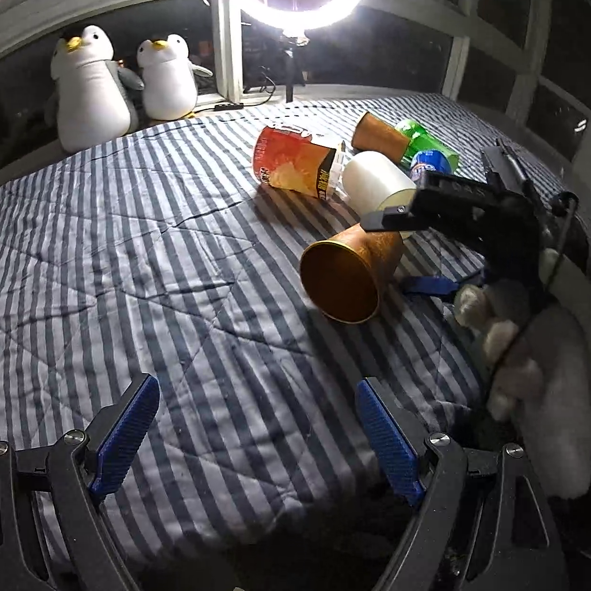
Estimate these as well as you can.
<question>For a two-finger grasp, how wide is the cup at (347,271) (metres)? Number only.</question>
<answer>0.072</answer>
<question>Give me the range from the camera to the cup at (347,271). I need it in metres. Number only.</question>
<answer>0.262</answer>
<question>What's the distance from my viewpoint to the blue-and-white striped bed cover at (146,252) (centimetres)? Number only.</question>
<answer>30.3</answer>
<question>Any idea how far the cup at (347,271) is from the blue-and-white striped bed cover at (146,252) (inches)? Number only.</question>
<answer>8.3</answer>
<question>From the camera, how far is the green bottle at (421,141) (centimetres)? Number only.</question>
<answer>38.7</answer>
